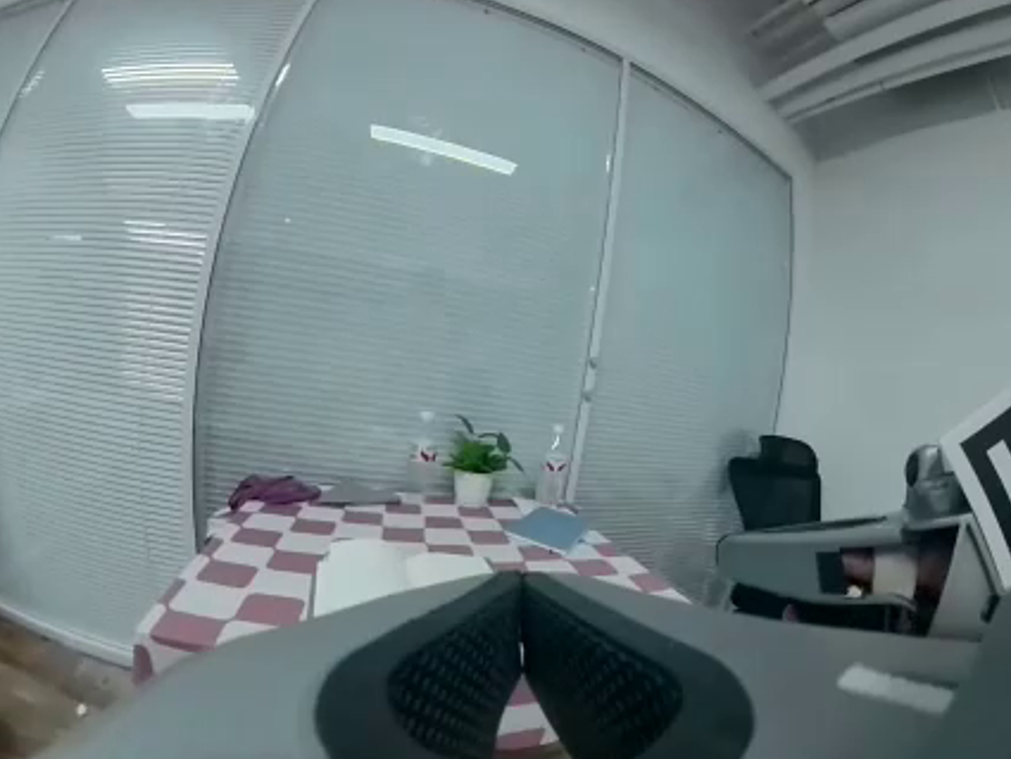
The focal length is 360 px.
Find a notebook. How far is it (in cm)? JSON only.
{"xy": [550, 529], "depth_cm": 80.2}
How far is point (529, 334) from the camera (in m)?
1.034
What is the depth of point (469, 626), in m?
0.079
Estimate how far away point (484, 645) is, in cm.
8.3
